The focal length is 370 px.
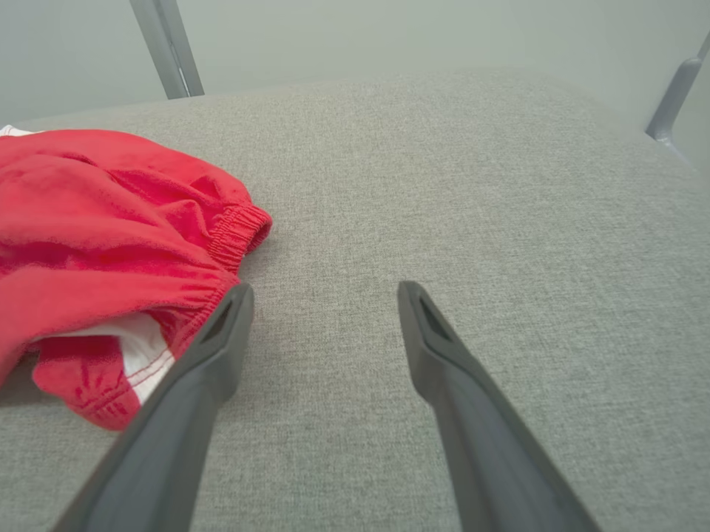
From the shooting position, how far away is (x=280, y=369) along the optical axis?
160 millimetres

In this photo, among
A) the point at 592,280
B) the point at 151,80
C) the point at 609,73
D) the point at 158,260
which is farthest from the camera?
the point at 609,73

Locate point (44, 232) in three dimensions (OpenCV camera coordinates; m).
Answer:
(-0.135, -0.015, 0.143)

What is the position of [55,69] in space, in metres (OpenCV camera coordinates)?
(-0.550, -0.365, 0.597)

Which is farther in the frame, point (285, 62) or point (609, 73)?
point (609, 73)

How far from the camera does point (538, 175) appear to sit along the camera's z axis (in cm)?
25.2

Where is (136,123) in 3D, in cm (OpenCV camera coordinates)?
(-20.9, -13.7, 32.5)

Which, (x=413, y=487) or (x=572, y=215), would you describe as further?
(x=572, y=215)

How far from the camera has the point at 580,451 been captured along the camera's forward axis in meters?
0.142

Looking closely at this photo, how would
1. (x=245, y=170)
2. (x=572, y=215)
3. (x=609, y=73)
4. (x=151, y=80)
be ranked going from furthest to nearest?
(x=609, y=73)
(x=151, y=80)
(x=245, y=170)
(x=572, y=215)

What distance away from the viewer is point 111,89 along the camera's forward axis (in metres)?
0.637

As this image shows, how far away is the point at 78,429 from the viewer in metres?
0.142

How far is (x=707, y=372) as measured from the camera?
0.161 metres

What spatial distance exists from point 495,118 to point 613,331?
0.199 m

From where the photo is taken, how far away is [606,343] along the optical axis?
17.1 centimetres

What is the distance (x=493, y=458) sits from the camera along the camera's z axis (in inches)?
2.55

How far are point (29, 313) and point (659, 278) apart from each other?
282 mm

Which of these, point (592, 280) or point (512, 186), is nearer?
point (592, 280)

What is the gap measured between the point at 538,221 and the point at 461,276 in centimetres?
6.6

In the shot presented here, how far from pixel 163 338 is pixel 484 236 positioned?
0.172 metres

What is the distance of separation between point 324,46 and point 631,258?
2.053 ft

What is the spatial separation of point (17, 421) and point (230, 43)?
67.8 cm

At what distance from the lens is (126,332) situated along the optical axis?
0.424 ft
